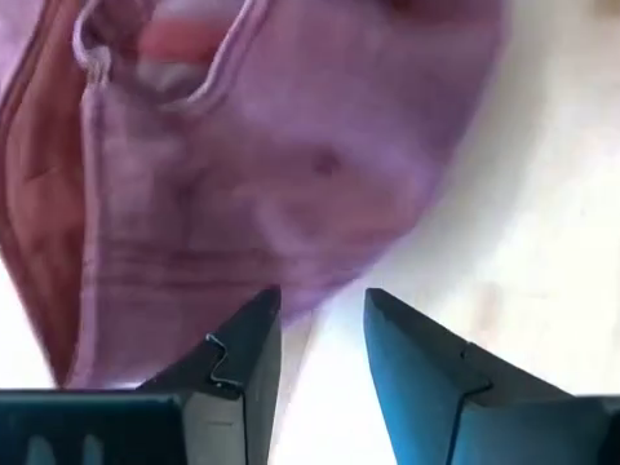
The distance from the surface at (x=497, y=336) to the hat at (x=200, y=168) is 13 centimeters.
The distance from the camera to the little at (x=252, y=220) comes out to 16 centimeters.
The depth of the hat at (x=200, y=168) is 16 centimeters.
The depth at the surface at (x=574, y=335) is 16 centimeters.
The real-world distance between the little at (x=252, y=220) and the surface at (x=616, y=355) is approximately 14 centimeters.
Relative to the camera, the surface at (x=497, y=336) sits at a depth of 16 centimeters.
